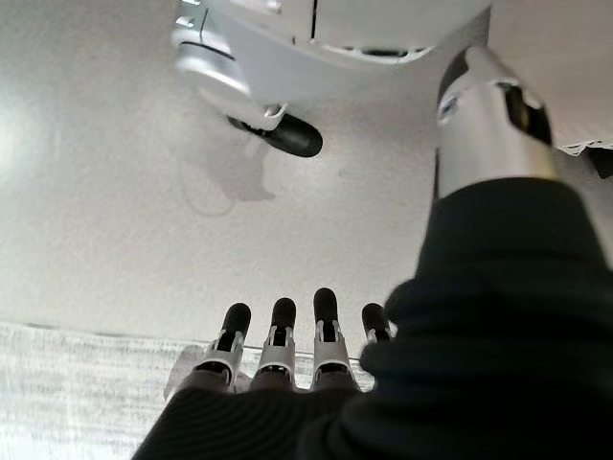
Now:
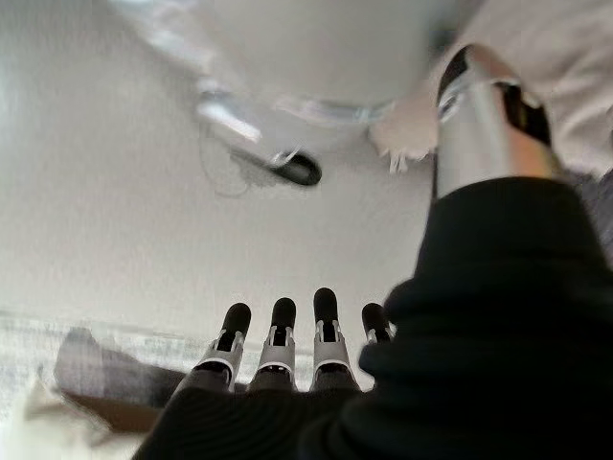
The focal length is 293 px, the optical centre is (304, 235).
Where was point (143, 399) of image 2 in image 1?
hidden
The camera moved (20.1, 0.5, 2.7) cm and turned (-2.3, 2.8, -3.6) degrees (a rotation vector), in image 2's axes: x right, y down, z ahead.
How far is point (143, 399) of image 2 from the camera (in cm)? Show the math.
Match in image 1: hidden, so can't triangulate
Estimated depth ≈ 74.3 cm
